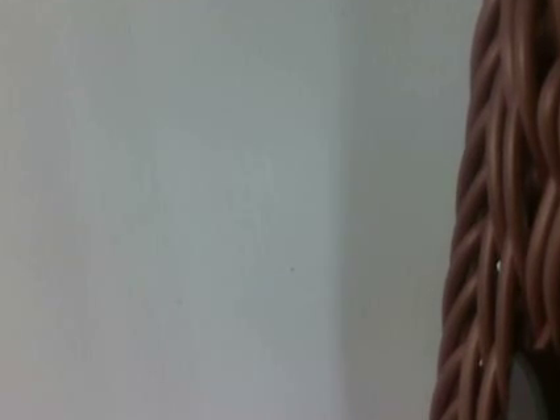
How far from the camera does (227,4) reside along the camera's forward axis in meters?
0.253

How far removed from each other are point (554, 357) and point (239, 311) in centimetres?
15.3

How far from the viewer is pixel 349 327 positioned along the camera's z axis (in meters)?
0.302

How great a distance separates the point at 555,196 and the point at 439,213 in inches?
6.82

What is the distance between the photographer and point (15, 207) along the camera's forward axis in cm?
23.6

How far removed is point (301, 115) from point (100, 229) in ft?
0.253

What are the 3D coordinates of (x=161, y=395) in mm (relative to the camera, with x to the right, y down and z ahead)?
(-39, 62, 271)

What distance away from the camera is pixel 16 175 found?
0.234m

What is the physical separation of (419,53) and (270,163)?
0.071 m

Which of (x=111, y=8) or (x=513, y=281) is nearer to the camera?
(x=513, y=281)

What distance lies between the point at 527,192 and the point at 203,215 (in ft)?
0.445

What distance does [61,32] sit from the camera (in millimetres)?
232

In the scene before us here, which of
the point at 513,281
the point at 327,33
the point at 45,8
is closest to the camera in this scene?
the point at 513,281

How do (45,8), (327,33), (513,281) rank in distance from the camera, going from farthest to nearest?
(327,33)
(45,8)
(513,281)

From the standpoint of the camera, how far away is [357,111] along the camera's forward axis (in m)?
0.285

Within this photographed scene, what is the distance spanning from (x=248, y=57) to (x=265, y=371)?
111mm

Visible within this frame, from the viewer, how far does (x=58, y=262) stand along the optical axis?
245 millimetres

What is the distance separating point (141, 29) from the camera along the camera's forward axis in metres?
0.242

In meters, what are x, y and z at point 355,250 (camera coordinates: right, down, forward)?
(0.028, 0.015, 0.297)

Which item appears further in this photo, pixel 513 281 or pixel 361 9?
pixel 361 9

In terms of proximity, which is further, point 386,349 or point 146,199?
point 386,349

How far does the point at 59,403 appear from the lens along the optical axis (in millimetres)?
255

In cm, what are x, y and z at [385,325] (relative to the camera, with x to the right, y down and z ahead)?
(4.0, 4.4, 31.0)
